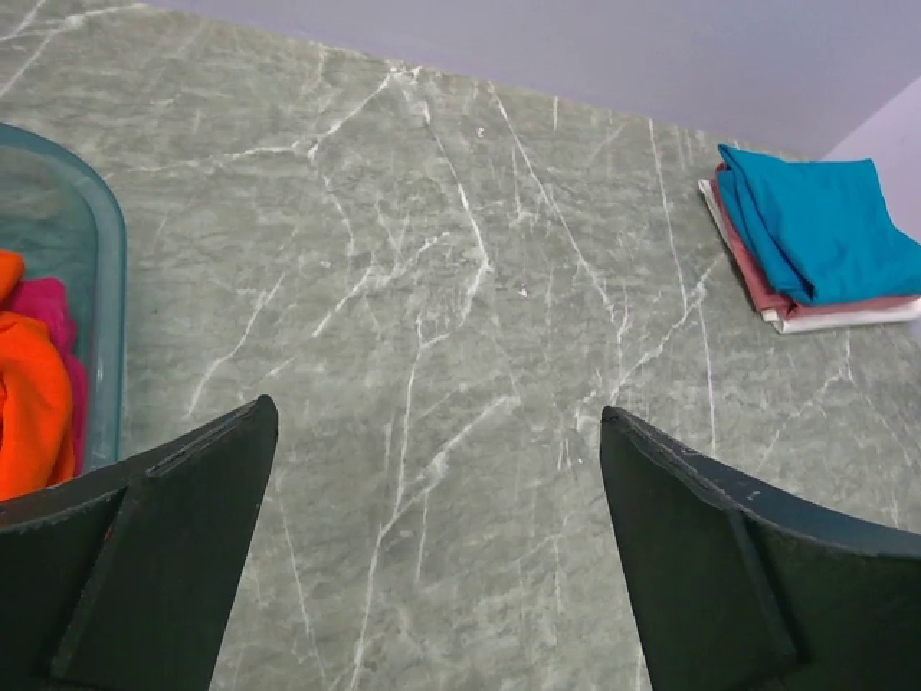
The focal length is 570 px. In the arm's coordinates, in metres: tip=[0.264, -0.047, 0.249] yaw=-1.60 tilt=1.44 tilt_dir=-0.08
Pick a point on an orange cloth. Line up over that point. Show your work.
Orange cloth: pixel (36, 399)
Spot straight below the gripper: (302, 567)
Error right in the image: about -0.144 m
Error up in the image: about 0.051 m
Image right, in the arm's axes = (cos(yaw), sin(yaw)) = (cos(-1.60), sin(-1.60)) = (-0.029, -1.000)
Image up, in the arm's axes = (-sin(yaw), cos(yaw)) = (1.000, -0.029)
Move = error right * image right + error up * image up = -0.144 * (-0.029, -1.000) + 0.051 * (1.000, -0.029) = (0.055, 0.143) m
Target = tip + move = (0.264, -0.047) + (0.055, 0.143) = (0.319, 0.096) m
Distance to move = sqrt(0.055^2 + 0.143^2) = 0.153 m
Lined up to begin with (within 0.02 m)? 0.153 >= 0.02, so no
